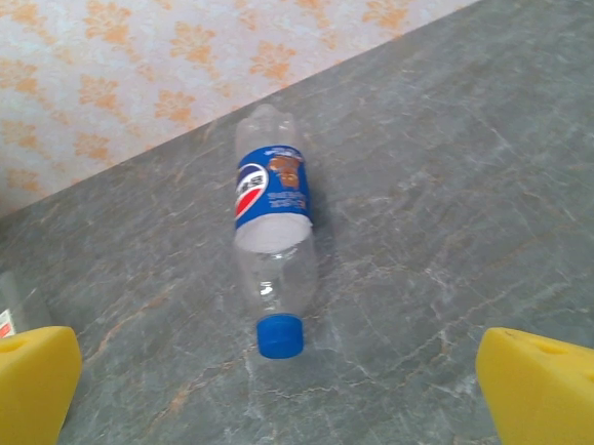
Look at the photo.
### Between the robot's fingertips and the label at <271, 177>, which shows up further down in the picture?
The robot's fingertips are further down in the picture.

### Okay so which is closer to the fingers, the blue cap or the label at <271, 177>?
That would be the blue cap.

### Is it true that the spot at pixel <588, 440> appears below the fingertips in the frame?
Yes.

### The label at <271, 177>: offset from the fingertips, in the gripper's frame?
Go 0.2 inches left, 2.2 inches down and 8.9 inches forward.

